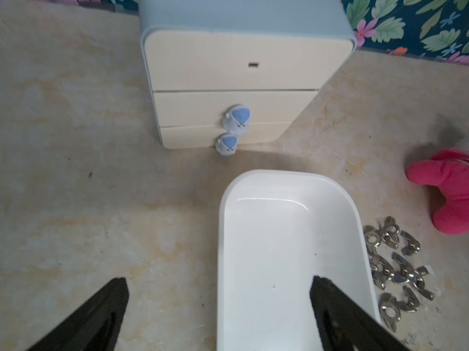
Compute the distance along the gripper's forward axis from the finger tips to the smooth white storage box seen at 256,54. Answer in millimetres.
116
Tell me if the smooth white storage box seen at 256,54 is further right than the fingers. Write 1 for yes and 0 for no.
1
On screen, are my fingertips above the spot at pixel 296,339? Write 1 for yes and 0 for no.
1
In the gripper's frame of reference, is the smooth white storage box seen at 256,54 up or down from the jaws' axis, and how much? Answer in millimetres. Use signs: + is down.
-98
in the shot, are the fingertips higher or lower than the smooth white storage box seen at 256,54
lower
